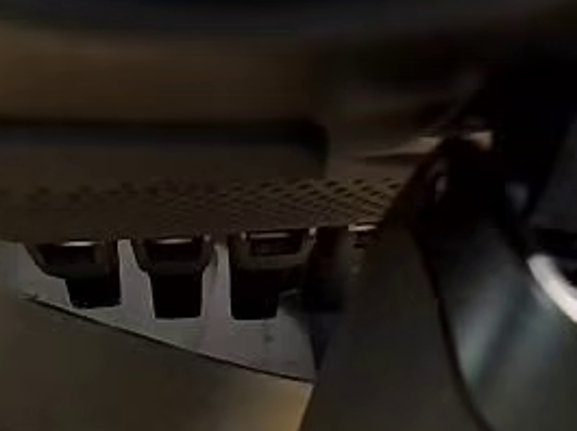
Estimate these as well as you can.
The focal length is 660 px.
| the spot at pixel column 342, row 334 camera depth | 7.2 centimetres |
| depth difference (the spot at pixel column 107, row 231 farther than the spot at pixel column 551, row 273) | 3.5 centimetres |
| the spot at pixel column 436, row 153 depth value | 6.7 centimetres |
